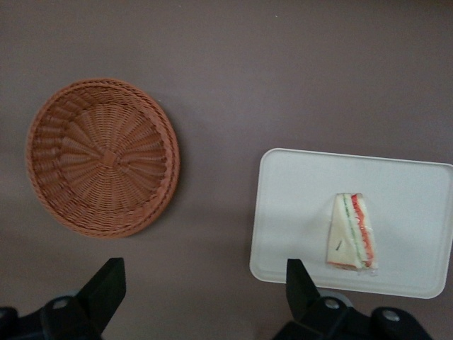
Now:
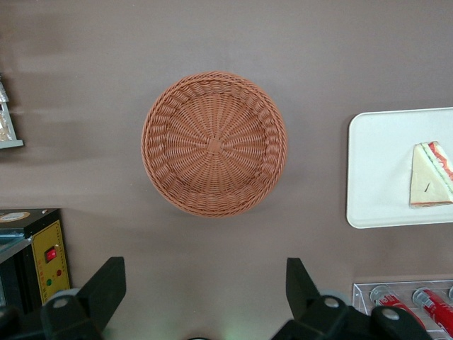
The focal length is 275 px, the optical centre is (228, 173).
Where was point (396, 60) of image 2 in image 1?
[320, 97]
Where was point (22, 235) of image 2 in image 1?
out of view
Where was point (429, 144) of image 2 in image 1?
[352, 195]
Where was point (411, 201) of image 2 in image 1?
[327, 259]
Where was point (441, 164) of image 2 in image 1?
[357, 220]
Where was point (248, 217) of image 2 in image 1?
[140, 244]
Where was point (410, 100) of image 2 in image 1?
[334, 142]
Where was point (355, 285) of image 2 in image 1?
out of view
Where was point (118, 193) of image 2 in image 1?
[7, 193]
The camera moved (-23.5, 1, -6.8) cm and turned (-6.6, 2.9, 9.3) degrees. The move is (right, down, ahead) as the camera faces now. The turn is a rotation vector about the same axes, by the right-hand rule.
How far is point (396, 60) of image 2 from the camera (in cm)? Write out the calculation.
Match in image 1: (320, 97)
Lens distortion: small
Corrected for the turn = (320, 97) rotated by (6.6, -2.9, -9.3) degrees = (292, 50)
Disparity in x = 292 - 396 = -104 px
Pixels from centre = 292 - 228 = 64 px
Depth = (focal length × move right - pixels from centre × move ahead) / disparity = (275 × (-23.5) - 64 × (-6.8)) / (-104) = (-6462.5 - (-435.2)) / (-104) = -6027.3 / (-104) = 58.0 cm
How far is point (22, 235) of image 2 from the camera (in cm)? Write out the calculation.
Match in image 1: out of view, so can't triangulate
Depth ≈ 50.9 cm
